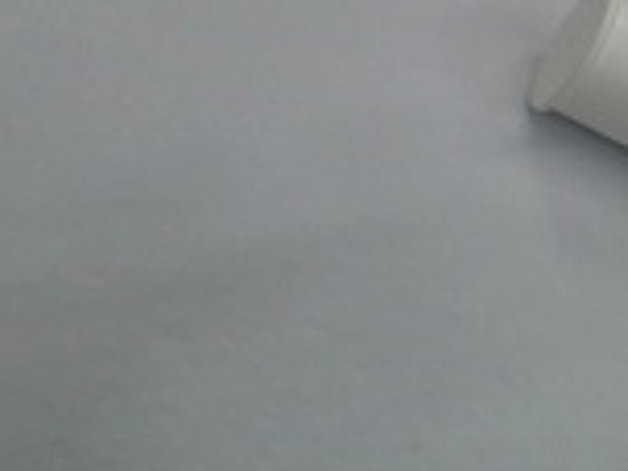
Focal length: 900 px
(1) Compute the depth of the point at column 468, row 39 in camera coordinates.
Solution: 18.6cm
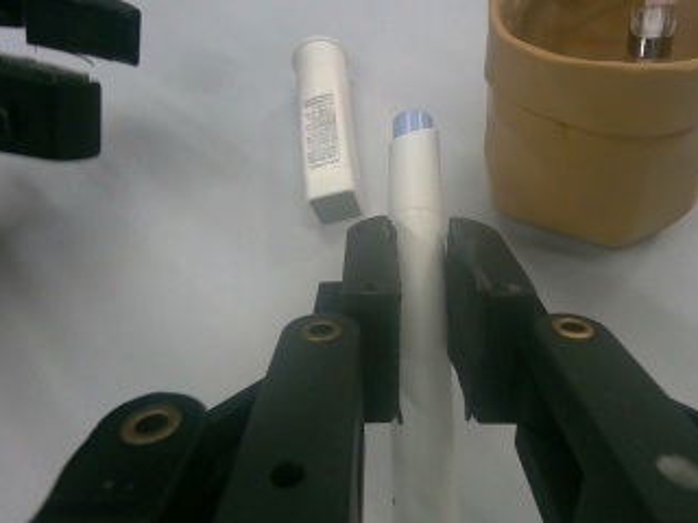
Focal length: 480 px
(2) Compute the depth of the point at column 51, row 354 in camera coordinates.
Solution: 19.6cm
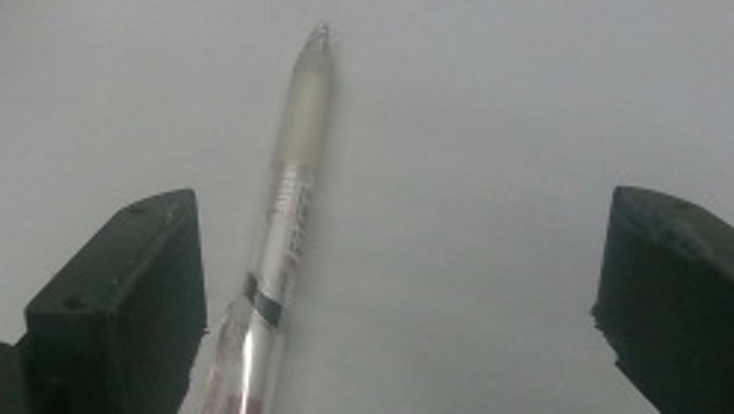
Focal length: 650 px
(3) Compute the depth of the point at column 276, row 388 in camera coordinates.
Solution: 13.8cm
